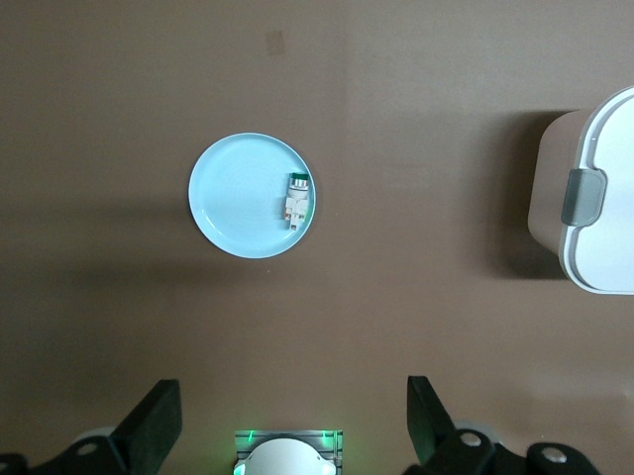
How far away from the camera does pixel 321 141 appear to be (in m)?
0.555

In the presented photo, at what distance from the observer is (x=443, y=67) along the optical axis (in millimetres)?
528

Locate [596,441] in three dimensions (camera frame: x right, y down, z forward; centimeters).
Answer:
(51.2, 37.1, 70.6)

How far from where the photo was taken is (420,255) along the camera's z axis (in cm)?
60.5

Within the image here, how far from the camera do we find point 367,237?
0.596 metres

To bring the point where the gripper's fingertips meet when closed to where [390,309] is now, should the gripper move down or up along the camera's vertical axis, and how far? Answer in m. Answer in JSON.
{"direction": "down", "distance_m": 0.049}

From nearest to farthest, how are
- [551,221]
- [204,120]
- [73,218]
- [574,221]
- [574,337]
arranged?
[574,221] < [551,221] < [204,120] < [73,218] < [574,337]

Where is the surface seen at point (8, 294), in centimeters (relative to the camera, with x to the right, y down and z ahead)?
(-50.6, 8.6, 61.8)

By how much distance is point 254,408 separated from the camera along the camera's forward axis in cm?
68.3

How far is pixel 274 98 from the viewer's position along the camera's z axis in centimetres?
53.8

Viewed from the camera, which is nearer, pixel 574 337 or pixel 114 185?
pixel 114 185

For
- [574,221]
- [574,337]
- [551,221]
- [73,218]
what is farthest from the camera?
[574,337]

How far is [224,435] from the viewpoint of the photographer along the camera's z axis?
2.297 ft

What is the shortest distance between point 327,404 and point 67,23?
70.1cm

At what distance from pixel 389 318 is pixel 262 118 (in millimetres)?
372

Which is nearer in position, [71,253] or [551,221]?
[551,221]

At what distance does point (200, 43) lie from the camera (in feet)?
1.697

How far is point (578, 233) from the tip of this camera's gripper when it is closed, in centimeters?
41.8

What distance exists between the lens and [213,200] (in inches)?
22.62

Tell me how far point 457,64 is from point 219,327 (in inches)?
21.19

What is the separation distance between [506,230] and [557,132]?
0.158m

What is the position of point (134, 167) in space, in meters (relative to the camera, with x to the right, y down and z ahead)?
(-0.275, -0.109, 0.564)

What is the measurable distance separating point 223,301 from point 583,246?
19.93 inches

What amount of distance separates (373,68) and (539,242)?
369 mm

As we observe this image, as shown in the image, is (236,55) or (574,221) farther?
(236,55)

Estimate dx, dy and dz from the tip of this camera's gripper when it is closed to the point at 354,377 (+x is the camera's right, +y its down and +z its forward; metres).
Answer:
(0.069, 0.174, 0.502)

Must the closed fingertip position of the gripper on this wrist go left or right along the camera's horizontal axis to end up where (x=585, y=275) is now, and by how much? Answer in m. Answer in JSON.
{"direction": "right", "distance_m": 0.325}
